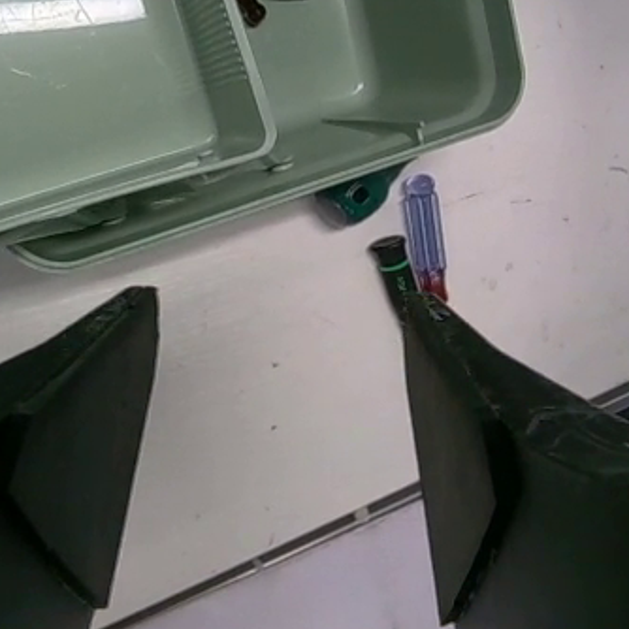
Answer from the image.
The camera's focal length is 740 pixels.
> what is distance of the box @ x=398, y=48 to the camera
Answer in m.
0.370 m
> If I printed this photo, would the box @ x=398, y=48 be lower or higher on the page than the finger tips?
Higher
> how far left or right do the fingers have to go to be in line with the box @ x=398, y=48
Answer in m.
0.051 m to the right
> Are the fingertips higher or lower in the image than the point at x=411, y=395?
Higher
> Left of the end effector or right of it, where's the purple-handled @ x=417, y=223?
Right
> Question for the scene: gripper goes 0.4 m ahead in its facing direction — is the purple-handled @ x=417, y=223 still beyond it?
No
